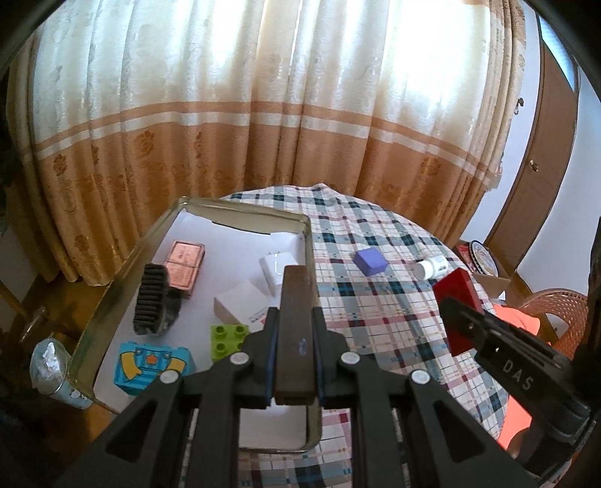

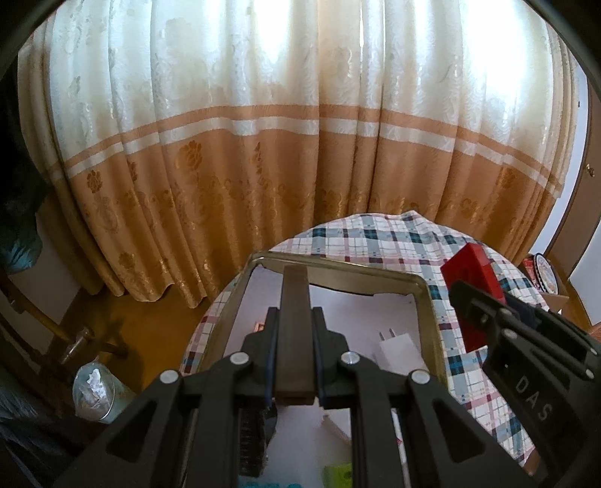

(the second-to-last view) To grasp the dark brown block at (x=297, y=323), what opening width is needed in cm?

1.5 cm

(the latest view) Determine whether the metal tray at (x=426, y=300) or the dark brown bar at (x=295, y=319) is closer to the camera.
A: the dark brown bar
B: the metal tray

A

